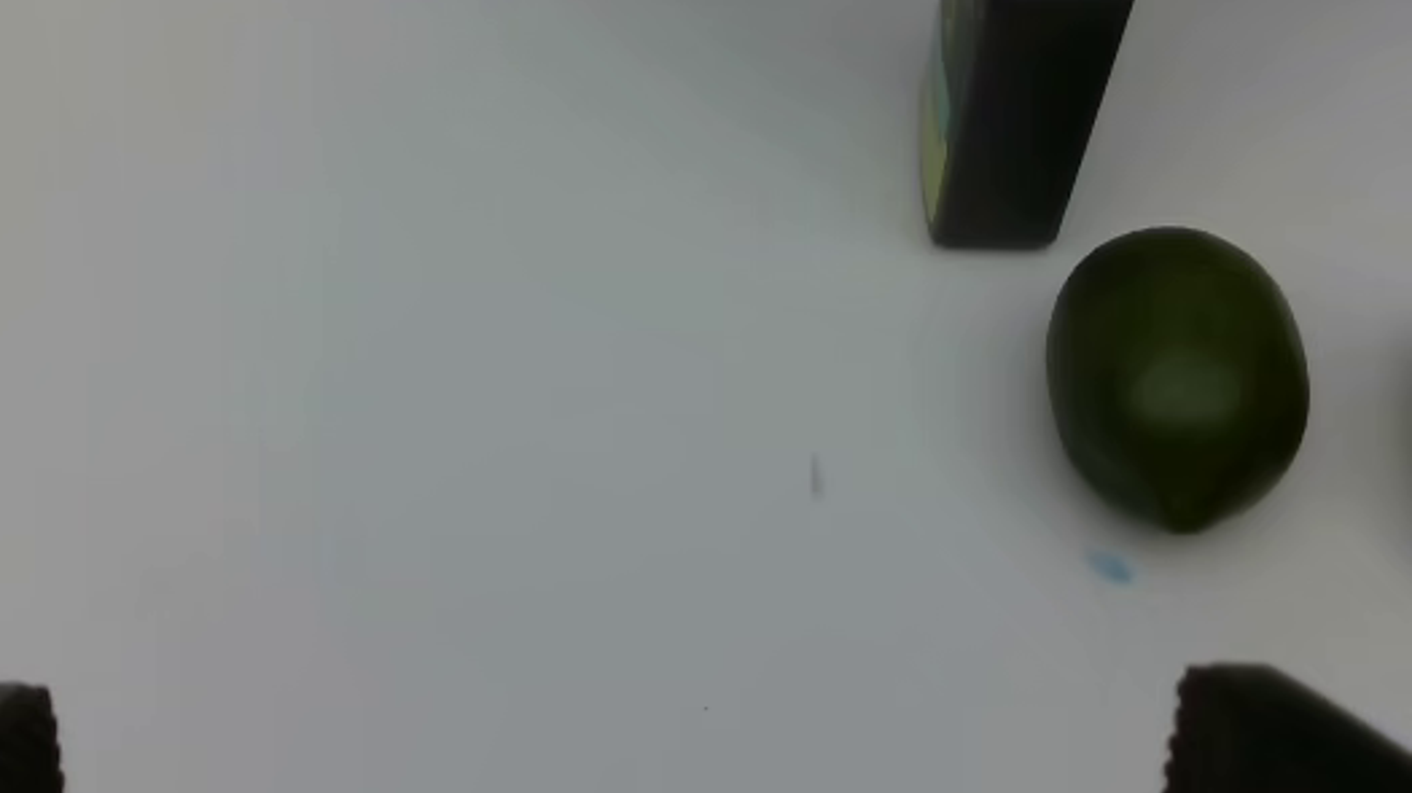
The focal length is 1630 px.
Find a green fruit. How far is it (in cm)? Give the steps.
Position in the image: (1176, 353)
Edges: (1141, 232), (1214, 521)
Size in pixels = √((1214 - 1141)² + (521 - 232)²) = 298 px
Real size ≈ 7.3 cm
Depth = focal length × real size / size in pixels = 1630 × 7.3 / 298 = 39.9 cm
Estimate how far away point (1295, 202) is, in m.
0.452
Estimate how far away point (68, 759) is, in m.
0.113
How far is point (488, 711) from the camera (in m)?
0.376
